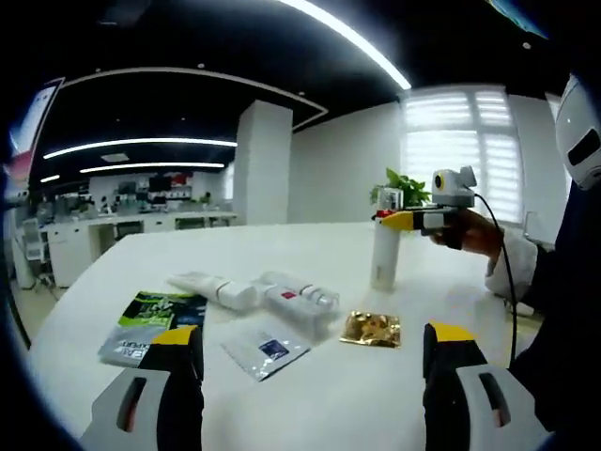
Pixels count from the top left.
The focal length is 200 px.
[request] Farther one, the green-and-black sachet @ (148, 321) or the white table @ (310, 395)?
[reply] green-and-black sachet
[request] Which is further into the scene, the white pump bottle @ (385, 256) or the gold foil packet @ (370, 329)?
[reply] white pump bottle
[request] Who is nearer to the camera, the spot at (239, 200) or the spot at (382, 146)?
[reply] spot at (382, 146)
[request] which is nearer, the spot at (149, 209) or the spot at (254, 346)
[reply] spot at (254, 346)
